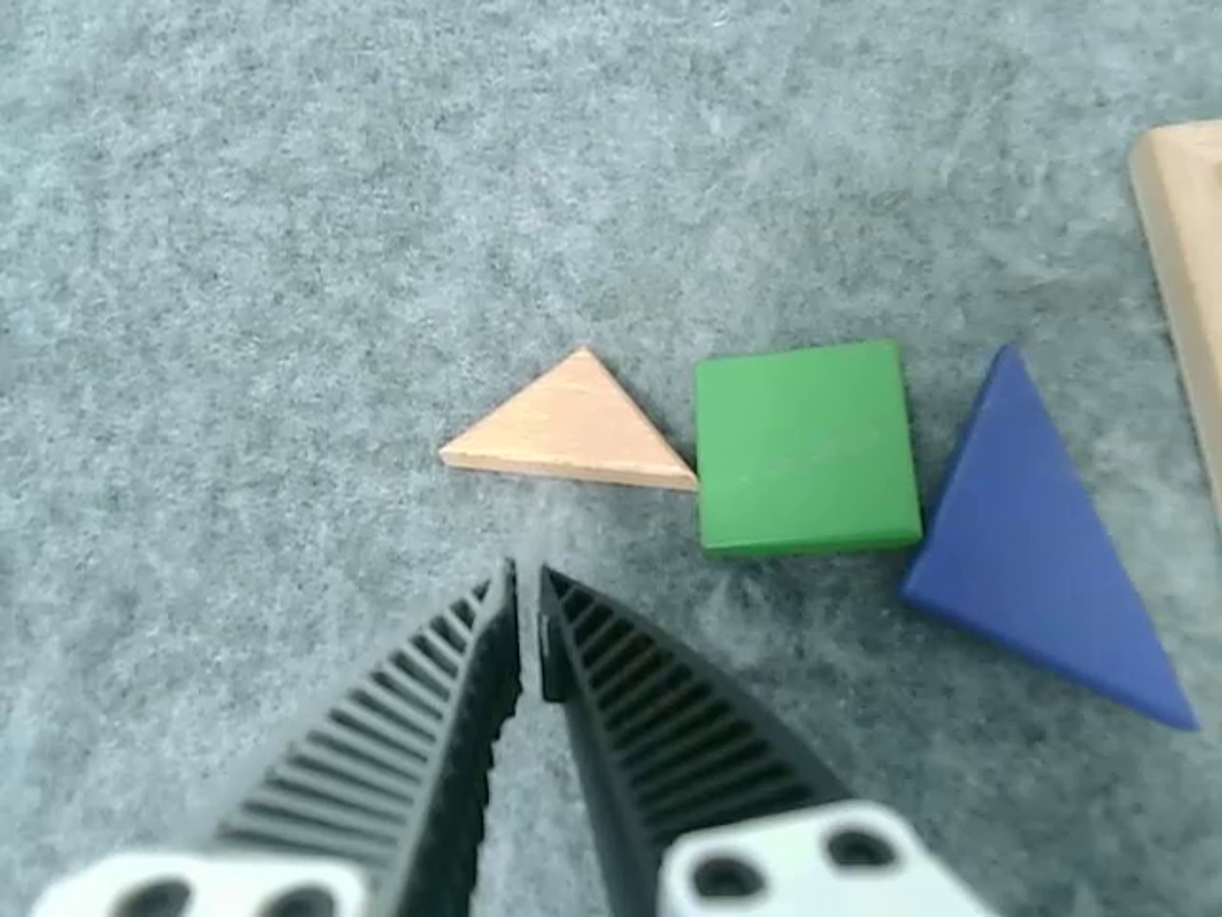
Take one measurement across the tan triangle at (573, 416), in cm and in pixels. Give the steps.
Real size ~ 2.7 cm
Edges: (567, 478), (581, 349)
Size in the image = sqrt((581 - 567)**2 + (478 - 349)**2) = 130 px
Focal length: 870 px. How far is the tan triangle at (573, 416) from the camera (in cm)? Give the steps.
Depth = focal length * real size / size in the image = 870 * 2.7 / 130 = 18.1 cm
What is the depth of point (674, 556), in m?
0.166
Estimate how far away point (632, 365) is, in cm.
17.6
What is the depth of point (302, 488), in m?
0.180
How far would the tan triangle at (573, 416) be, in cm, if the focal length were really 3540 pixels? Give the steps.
Depth = focal length * real size / size in the image = 3540 * 2.7 / 130 = 73.5 cm
